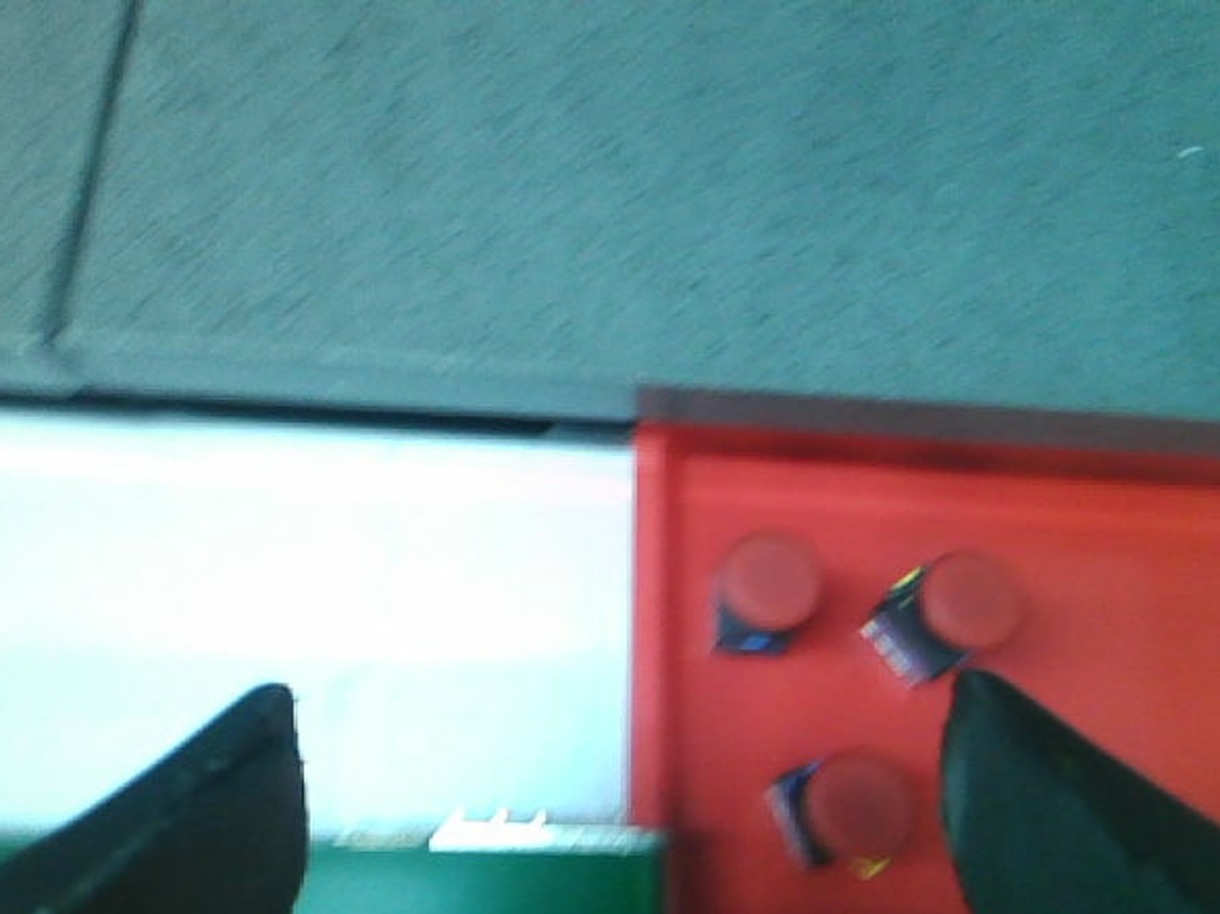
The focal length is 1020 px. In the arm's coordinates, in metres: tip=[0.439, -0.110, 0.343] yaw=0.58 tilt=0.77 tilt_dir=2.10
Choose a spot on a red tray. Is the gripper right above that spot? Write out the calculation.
Red tray: at (1179, 677)
Going straight down, the gripper lands at: (606, 869)
Gap right in the picture ≈ 0.250 m
Gap up in the picture ≈ 0.079 m
Picture right, in the arm's axes = (cos(yaw), sin(yaw)) = (cos(0.58), sin(0.58)) = (0.836, 0.548)
Picture up, in the arm's axes = (-sin(yaw), cos(yaw)) = (-0.548, 0.836)
Move = gap right × picture right + gap up × picture up = 0.250 × (0.836, 0.548) + 0.079 × (-0.548, 0.836) = (0.166, 0.203) m
Target = tip + move = (0.439, -0.110) + (0.166, 0.203) = (0.605, 0.093) m
Length of the move = √(0.166² + 0.203²) = 0.262 m
Lined up (within 0.02 m)? 0.262 ≥ 0.02, so no
